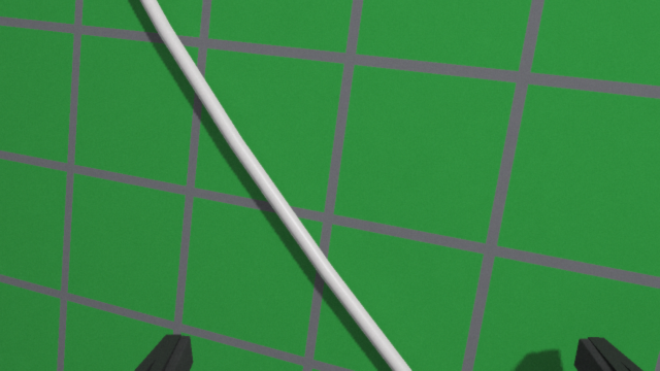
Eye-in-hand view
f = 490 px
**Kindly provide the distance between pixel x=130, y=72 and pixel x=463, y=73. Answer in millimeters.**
~93 millimeters

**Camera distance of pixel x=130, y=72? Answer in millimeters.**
~141 millimeters

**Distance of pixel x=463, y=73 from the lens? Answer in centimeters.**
~12 centimeters

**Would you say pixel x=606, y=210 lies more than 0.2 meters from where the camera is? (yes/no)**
No

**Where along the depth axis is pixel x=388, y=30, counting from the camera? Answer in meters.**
~0.12 meters

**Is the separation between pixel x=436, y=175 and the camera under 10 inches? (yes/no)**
Yes

